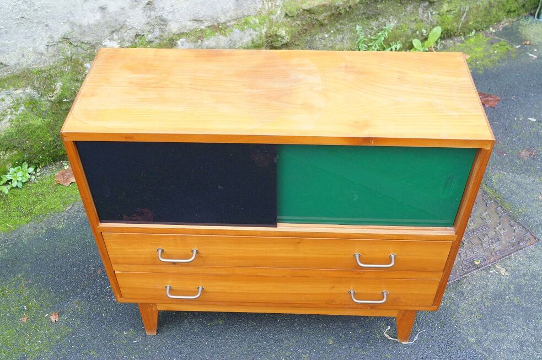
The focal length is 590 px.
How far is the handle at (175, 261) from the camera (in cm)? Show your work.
Opposite edges: (157, 255), (196, 256)
Real span ≈ 10.9 cm
Apparent span = √((196 − 157)² + (256 − 255)²) = 39 px
Depth = focal length × real span / apparent span = 590 × 10.9 / 39 = 164.9 cm
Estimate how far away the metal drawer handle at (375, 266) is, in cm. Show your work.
Opposite edges: (354, 260), (395, 261)
Real span ≈ 11.1 cm
Apparent span = √((395 − 354)² + (261 − 260)²) = 41 px
Depth = focal length × real span / apparent span = 590 × 11.1 / 41 = 159.7 cm
